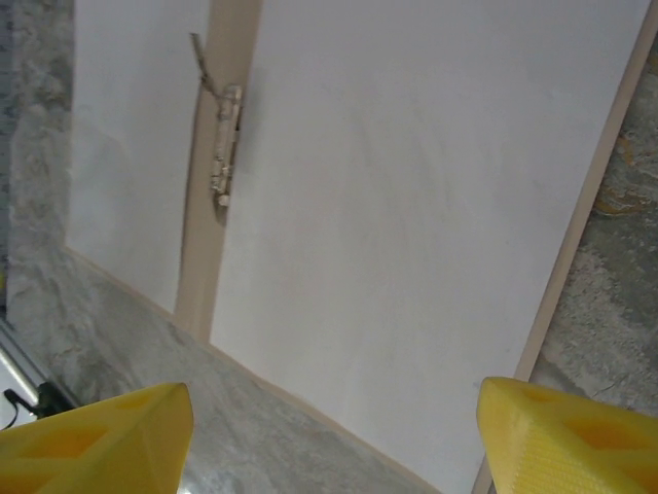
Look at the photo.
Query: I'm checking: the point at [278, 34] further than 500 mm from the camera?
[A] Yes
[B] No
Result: [B]
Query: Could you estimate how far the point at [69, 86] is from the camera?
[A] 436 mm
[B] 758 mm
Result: [A]
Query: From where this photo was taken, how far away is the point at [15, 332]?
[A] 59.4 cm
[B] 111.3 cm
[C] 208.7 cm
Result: [A]
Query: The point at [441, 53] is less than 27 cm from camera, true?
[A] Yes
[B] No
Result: [A]
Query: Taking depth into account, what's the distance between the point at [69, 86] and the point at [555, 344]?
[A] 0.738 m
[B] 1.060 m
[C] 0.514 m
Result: [C]
